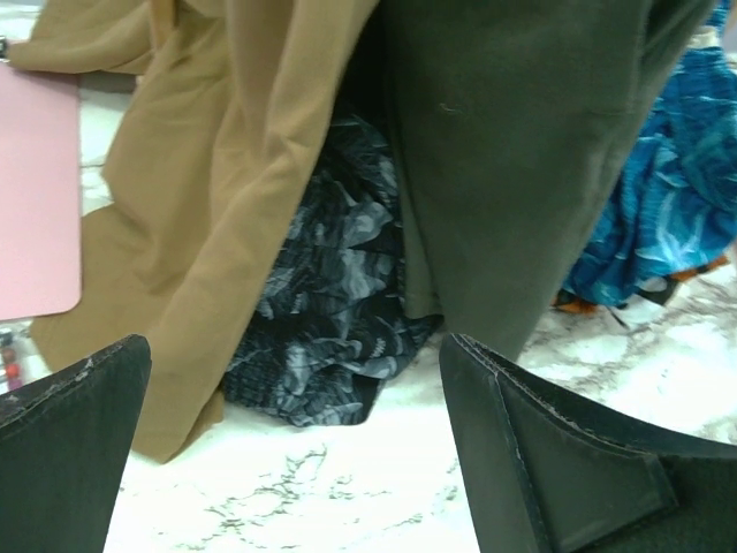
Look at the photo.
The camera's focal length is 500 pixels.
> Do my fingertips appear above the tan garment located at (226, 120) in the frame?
No.
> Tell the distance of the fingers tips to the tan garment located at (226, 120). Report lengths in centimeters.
I'd put it at 24.2 centimeters.
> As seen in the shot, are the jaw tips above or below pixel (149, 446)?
The jaw tips appear above pixel (149, 446) in the shot.
